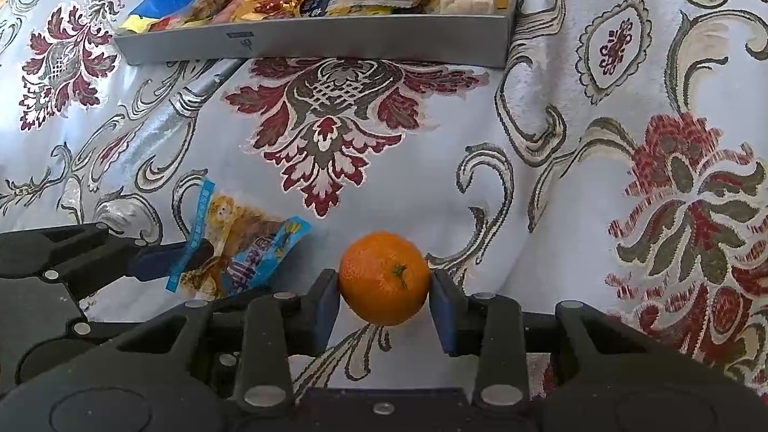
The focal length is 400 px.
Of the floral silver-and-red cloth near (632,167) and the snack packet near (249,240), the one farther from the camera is the snack packet.
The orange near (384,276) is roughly 3cm across.
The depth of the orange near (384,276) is 13cm.
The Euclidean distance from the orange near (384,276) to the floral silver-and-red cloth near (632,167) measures 11cm.
